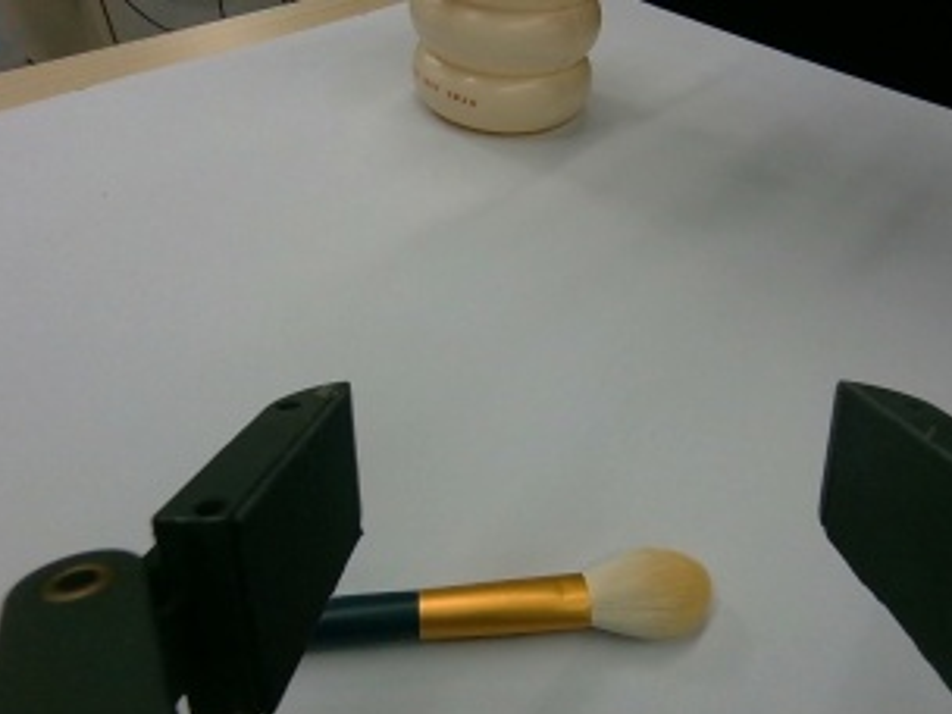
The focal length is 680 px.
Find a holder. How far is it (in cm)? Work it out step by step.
Position in the image: (505, 61)
Endpoints: (414, 67), (590, 67)
Size in the image = 590 - 414 = 176 px
True size ≈ 9.6 cm
Distance from the camera = focal length * true size / size in the image = 680 * 9.6 / 176 = 37.1 cm
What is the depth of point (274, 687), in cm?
7.4
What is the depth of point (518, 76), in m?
0.352
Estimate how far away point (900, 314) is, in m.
0.305
